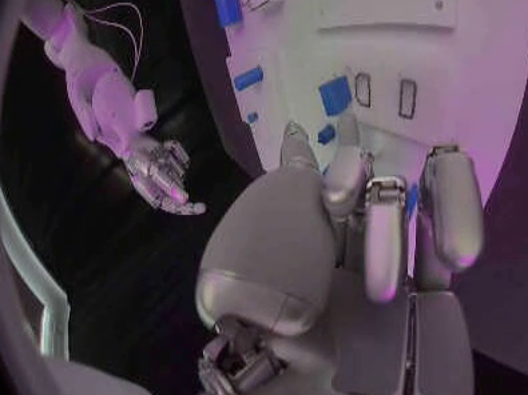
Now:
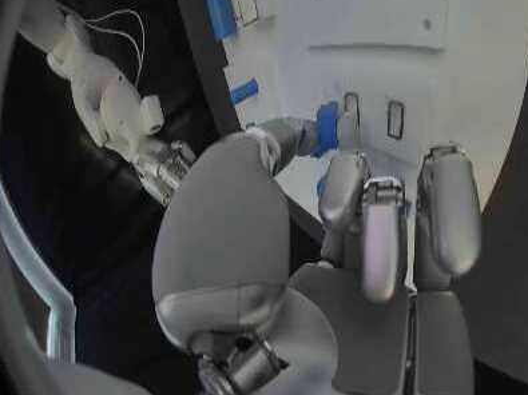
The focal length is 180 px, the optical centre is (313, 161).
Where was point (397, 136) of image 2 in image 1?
[409, 116]
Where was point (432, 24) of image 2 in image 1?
[444, 4]
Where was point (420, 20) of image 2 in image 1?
[432, 0]
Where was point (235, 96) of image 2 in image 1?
[237, 84]
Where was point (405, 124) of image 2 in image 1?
[417, 103]
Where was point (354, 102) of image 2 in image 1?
[365, 82]
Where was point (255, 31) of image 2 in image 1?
[263, 16]
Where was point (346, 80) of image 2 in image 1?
[358, 62]
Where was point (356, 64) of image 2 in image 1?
[368, 45]
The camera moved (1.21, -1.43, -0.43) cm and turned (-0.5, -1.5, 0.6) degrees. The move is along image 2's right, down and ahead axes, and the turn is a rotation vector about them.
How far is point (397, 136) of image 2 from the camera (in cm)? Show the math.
Same point in image 1: (409, 116)
Lens distortion: too large to triangulate
Depth ≈ 12.3 cm
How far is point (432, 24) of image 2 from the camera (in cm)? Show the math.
Same point in image 1: (444, 4)
Lens distortion: too large to triangulate
Depth ≈ 7.5 cm
